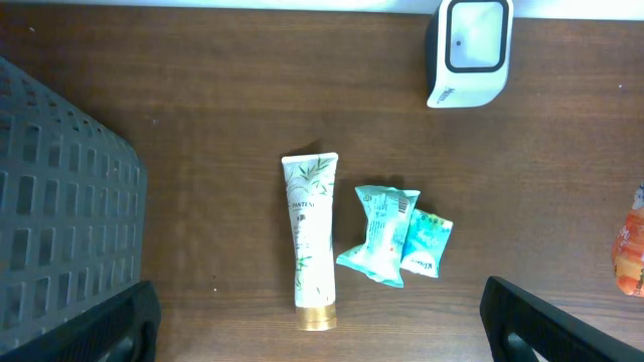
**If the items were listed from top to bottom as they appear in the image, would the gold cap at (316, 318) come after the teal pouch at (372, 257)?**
yes

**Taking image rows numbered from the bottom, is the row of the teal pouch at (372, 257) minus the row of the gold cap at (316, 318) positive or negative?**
positive

